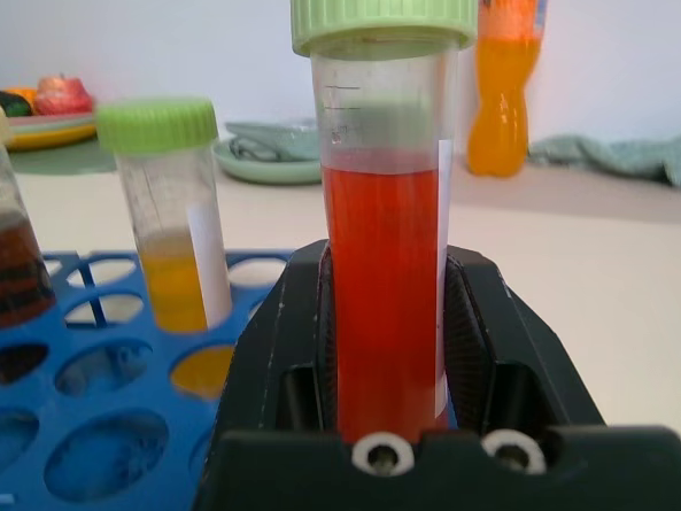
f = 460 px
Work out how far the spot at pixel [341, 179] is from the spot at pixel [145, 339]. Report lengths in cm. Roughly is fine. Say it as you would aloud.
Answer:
Ten centimetres.
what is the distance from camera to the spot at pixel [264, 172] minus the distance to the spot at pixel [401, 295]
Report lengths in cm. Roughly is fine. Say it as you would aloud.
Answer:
Thirty-seven centimetres.
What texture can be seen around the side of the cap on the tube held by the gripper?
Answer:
The side of the cap has fine vertical ridges.
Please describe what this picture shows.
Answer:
A black gripper holds a green-capped tube of red liquid beside a blue rack with other tubes, while a bottle of orange liquid, dishes and cloths are visible on the pale surface behind.
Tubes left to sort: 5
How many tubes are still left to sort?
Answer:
5 tubes
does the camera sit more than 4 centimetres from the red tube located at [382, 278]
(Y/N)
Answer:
Y.
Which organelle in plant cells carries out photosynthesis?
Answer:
Photosynthesis is carried out in the chloroplast.
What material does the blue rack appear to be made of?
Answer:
The blue rack appears to be made of plastic.
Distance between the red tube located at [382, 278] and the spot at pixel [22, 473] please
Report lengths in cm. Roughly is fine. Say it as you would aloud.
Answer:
Nine centimetres.
